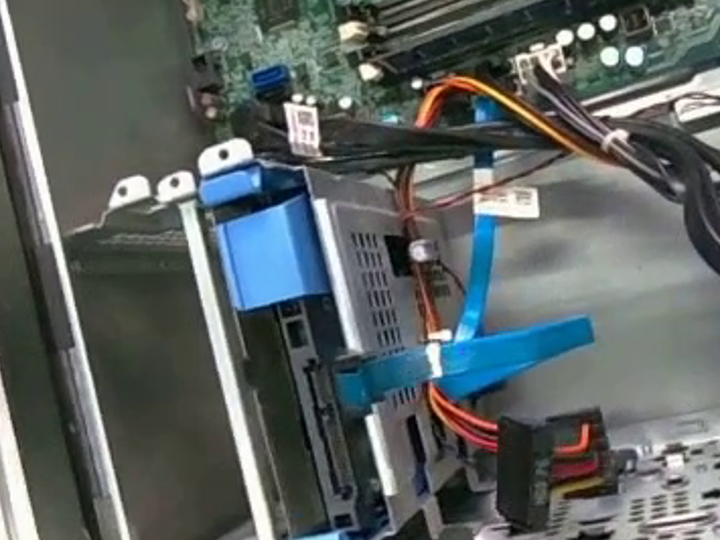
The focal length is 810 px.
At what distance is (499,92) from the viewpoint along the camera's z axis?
29.9cm

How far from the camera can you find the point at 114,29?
33.1cm

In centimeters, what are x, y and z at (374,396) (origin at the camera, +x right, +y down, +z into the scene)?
(0.3, 2.8, 17.8)

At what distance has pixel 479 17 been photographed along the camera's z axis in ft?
1.065

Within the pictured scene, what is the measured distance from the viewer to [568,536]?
9.69 inches

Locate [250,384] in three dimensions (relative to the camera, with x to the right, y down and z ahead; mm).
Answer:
(-32, 34, 240)

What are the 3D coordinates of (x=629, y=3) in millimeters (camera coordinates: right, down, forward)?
(111, -110, 327)

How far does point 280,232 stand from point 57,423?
0.087 m

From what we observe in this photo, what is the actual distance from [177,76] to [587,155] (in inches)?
7.67

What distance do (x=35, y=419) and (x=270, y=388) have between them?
71mm

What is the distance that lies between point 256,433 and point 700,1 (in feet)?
0.800

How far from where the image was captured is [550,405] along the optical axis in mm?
361

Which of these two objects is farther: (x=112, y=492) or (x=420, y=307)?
(x=420, y=307)

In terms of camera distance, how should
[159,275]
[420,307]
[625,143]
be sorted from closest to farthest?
[625,143] → [420,307] → [159,275]

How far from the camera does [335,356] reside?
0.237 meters

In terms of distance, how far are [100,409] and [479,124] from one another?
169 millimetres

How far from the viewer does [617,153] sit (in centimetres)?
27.4

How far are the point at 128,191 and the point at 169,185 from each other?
1.4cm

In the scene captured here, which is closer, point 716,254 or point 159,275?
point 716,254

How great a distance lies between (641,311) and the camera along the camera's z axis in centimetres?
34.6

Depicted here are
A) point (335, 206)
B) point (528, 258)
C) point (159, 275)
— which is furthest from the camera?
point (528, 258)

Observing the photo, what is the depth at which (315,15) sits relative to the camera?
37.9 centimetres

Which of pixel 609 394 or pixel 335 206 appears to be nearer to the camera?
pixel 335 206
